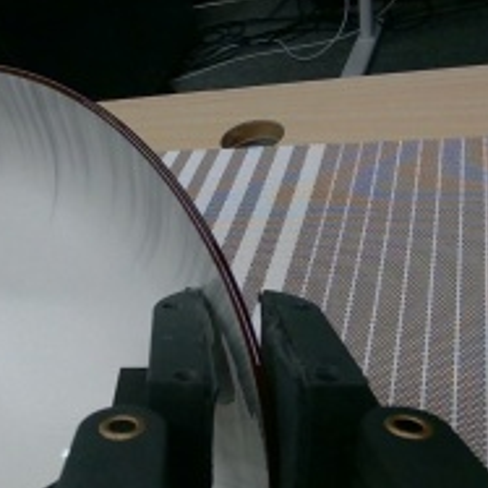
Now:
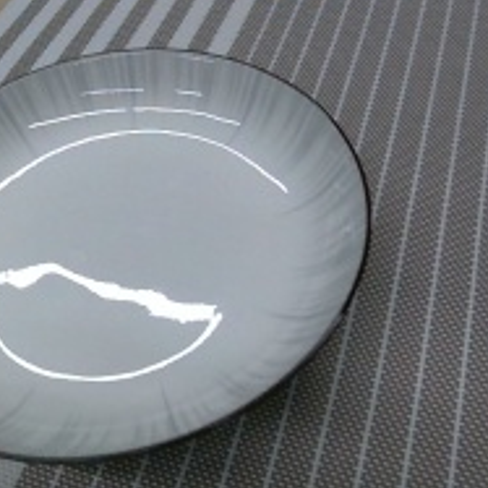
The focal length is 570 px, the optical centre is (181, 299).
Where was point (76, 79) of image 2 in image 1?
hidden
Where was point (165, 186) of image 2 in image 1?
hidden
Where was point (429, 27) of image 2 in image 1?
[474, 206]
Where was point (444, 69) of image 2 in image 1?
out of view
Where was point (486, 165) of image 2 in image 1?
out of view
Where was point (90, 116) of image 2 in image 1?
hidden
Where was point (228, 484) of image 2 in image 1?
out of view
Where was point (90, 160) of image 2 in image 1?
hidden
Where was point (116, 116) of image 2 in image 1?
hidden
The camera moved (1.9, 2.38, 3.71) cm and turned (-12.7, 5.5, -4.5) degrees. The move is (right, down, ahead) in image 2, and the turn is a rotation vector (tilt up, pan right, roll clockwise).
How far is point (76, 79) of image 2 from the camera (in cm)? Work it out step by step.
In image 1: hidden, so can't triangulate
Depth ≈ 25.0 cm
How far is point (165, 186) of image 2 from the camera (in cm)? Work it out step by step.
In image 1: hidden, so can't triangulate
Depth ≈ 24.3 cm
